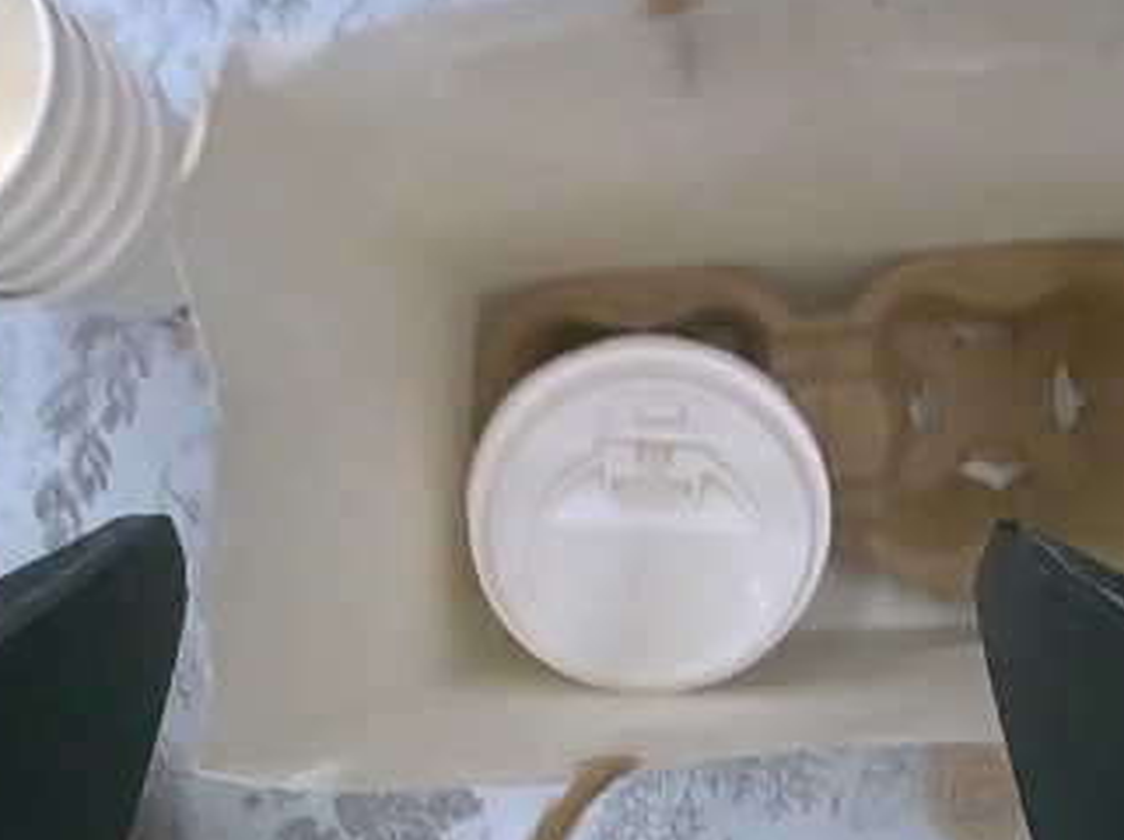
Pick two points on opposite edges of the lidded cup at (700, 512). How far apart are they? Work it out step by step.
Real size ~ 8.8 cm
Edges: (467, 512), (831, 512)
Apparent size = 831 - 467 = 364 px
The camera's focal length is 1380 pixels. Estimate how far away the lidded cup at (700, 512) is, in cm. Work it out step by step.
Depth = focal length * real size / apparent size = 1380 * 8.8 / 364 = 33.4 cm
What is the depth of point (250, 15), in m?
0.519
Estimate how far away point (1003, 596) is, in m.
0.143
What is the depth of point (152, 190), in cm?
39.4
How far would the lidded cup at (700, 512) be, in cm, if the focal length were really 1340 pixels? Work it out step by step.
Depth = focal length * real size / apparent size = 1340 * 8.8 / 364 = 32.4 cm
